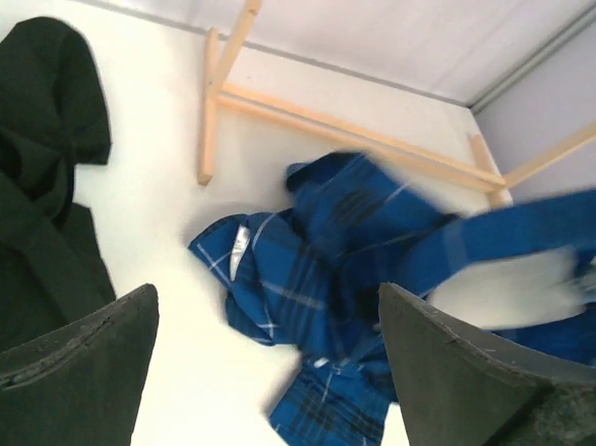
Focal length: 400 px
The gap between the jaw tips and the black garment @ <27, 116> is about 32.9 centimetres.
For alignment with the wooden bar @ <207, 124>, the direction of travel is left.
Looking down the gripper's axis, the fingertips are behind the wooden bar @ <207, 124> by 36.8 centimetres.
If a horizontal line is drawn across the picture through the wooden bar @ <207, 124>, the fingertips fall below it.
